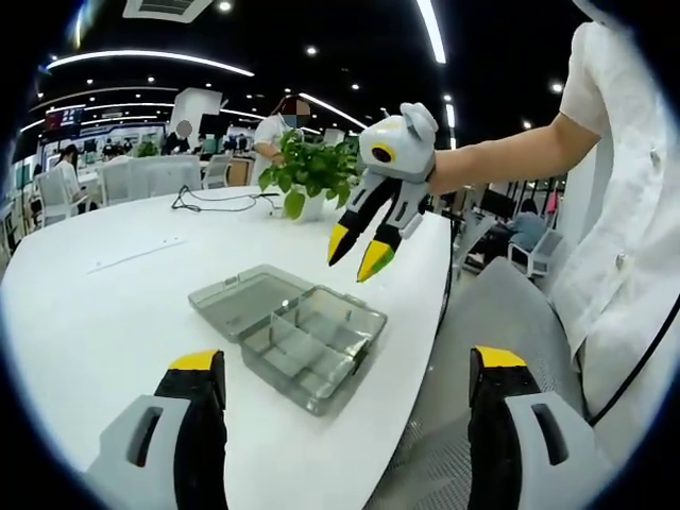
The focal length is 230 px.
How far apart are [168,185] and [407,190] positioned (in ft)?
3.911

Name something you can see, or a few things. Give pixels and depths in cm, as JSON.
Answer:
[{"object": "box", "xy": [308, 342], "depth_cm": 27.7}]

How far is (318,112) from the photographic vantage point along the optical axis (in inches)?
188.62

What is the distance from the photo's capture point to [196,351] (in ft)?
0.686

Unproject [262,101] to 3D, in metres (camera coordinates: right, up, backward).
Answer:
(-2.054, 3.835, -4.414)

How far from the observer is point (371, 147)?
0.212 meters

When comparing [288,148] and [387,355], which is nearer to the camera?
[387,355]

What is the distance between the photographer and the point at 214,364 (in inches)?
3.19

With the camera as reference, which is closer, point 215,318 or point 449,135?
point 215,318

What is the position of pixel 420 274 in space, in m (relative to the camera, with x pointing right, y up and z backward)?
(0.196, -0.054, -0.556)

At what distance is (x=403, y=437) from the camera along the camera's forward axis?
0.177 meters

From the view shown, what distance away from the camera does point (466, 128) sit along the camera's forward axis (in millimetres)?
3865

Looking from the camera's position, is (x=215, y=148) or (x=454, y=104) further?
(x=454, y=104)

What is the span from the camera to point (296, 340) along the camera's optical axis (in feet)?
0.904

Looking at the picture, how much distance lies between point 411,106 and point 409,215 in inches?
4.70

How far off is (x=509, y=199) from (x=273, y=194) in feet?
10.826

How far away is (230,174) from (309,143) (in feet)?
14.122

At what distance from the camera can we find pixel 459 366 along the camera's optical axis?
9.67 inches
